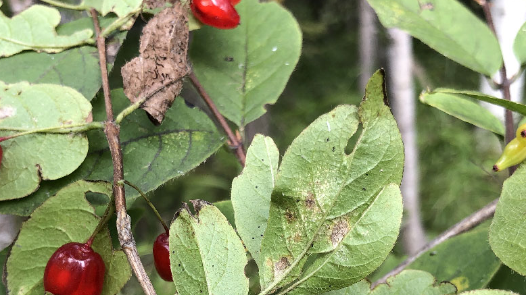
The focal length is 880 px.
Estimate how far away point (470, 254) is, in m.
0.16
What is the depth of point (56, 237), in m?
0.14
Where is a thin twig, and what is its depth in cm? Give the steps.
Pixel: (445, 235)
Edge pixels: (374, 284), (497, 203)
Apparent span = sqrt((497 - 374)^2 + (284 - 203)^2) = 147 px
Actual span: about 2.9 cm
Depth = focal length * actual span / apparent span = 880 * 2.9 / 147 = 17.4 cm
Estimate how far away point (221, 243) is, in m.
0.12
